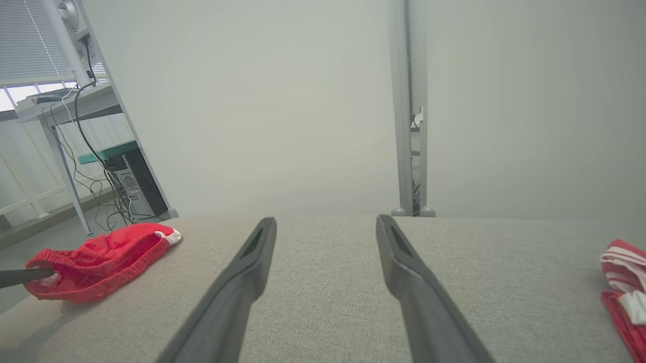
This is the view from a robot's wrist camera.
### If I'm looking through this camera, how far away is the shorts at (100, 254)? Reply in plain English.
I'd estimate 38.5 cm.

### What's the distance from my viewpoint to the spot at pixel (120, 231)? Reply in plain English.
About 48.1 cm.

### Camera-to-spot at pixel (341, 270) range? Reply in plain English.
29.4 cm or so.

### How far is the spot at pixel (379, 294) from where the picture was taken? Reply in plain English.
The spot at pixel (379, 294) sits about 24.8 cm away.

